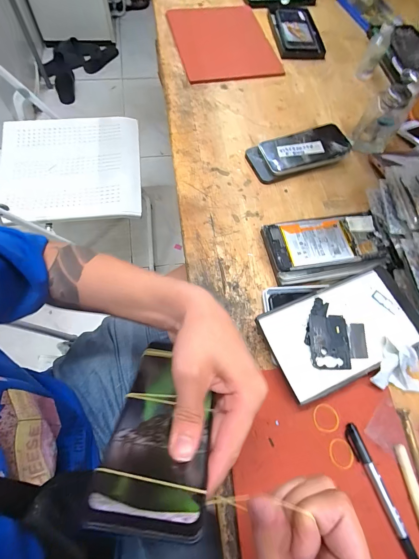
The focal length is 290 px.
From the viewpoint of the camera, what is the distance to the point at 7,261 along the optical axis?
0.29m

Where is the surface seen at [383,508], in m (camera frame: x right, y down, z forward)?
(0.177, 0.233, 0.293)

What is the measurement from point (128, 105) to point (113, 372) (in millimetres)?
1417

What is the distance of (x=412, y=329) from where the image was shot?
0.36 m

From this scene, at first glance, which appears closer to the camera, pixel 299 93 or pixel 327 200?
pixel 327 200

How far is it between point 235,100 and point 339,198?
26.4 cm

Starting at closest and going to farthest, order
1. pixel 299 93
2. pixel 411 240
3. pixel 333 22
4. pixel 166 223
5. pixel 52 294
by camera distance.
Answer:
1. pixel 52 294
2. pixel 411 240
3. pixel 299 93
4. pixel 333 22
5. pixel 166 223

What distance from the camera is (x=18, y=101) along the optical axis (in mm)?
807

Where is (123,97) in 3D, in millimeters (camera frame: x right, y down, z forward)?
(-436, -922, 1455)

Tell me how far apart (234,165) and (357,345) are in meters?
0.33

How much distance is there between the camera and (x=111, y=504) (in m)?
0.17

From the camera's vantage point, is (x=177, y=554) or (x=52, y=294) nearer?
(x=52, y=294)

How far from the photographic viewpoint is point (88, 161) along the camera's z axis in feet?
2.67

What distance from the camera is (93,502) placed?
173 millimetres

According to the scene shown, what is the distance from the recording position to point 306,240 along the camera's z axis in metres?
0.39

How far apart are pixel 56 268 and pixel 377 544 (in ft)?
1.43

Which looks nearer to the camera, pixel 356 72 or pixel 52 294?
pixel 52 294

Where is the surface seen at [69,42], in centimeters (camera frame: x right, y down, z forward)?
(-71.3, -120.6, 146.4)

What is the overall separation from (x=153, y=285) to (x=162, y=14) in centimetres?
67.6

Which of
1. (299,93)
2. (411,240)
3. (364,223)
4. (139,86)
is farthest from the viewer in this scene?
(139,86)

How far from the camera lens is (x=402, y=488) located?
29.9 cm

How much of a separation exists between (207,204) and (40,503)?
38.4cm

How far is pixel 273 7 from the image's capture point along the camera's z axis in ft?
2.05
